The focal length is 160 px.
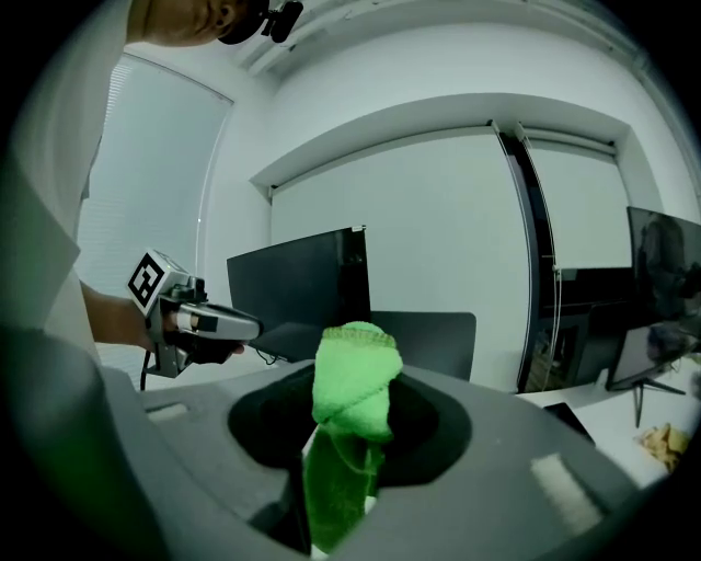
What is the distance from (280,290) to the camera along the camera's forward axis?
0.456 metres

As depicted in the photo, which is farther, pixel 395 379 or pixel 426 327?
pixel 426 327

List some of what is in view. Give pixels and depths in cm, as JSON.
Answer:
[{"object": "cloth", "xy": [351, 385], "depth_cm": 6.8}, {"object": "monitor", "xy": [297, 288], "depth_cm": 42.5}]

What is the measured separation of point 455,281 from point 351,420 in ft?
2.011

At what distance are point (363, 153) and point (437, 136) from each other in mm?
359

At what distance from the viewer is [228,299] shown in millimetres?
786

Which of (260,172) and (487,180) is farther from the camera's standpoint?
(260,172)

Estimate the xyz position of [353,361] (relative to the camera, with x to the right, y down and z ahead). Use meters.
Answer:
(0.000, 0.038, 0.073)

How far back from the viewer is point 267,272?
477 mm

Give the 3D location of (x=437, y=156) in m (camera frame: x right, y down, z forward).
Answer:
(0.355, -0.517, 0.552)

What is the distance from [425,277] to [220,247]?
102.1cm

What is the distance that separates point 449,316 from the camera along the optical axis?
379mm

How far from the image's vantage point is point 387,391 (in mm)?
78

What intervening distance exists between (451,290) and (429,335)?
24.6 centimetres

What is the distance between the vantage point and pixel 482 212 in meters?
0.494

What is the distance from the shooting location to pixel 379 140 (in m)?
0.656

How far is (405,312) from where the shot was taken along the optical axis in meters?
0.433

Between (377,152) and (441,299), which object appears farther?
(377,152)
